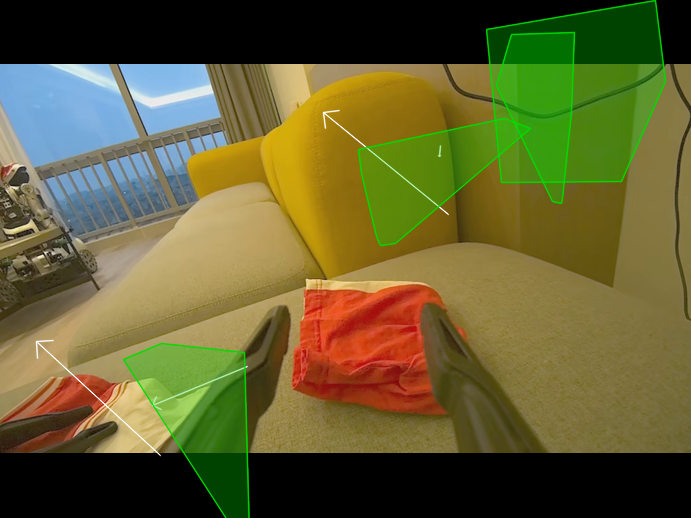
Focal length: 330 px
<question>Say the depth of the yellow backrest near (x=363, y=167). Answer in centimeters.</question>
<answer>Around 58.9 centimeters.</answer>
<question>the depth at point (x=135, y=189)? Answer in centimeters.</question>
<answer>Around 325.4 centimeters.</answer>
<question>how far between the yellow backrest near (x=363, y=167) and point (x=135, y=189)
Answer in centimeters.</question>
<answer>Around 343.7 centimeters.</answer>
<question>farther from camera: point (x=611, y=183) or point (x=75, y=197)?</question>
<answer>Point (x=75, y=197).</answer>
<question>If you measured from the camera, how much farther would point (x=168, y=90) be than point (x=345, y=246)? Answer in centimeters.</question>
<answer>Around 240.7 centimeters.</answer>
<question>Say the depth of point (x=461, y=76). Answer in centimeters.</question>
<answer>Around 56.2 centimeters.</answer>
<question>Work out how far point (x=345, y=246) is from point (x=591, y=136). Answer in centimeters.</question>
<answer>Around 44.9 centimeters.</answer>
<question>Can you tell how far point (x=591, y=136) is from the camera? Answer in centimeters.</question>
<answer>Around 51.1 centimeters.</answer>
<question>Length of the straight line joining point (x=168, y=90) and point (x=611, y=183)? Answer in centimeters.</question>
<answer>Around 356.8 centimeters.</answer>
